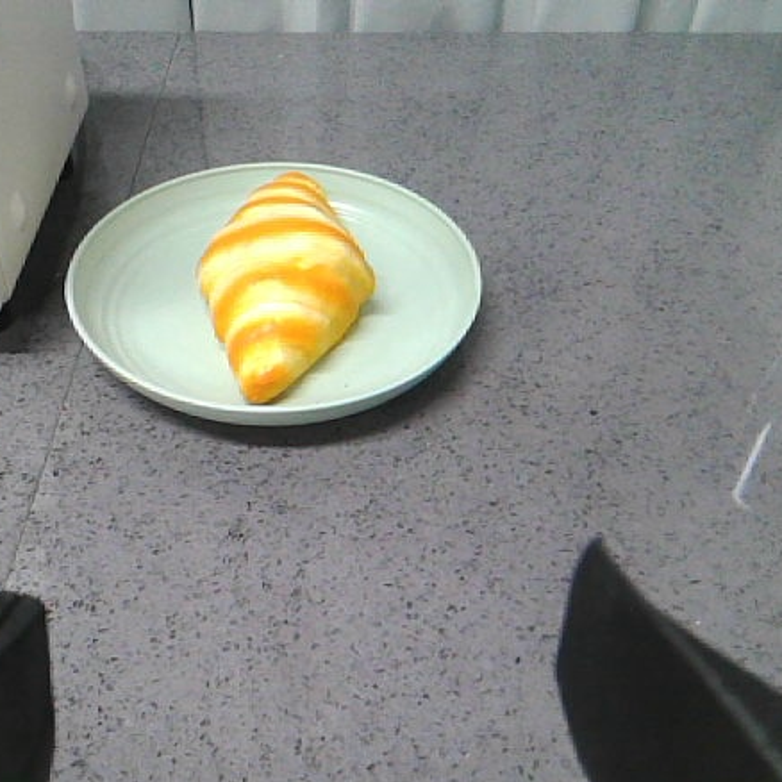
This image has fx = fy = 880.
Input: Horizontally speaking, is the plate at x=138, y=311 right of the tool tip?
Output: no
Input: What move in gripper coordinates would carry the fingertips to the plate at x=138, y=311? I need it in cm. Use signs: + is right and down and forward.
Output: [-7.6, 3.7, 32.6]
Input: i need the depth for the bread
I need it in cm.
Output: 38.9
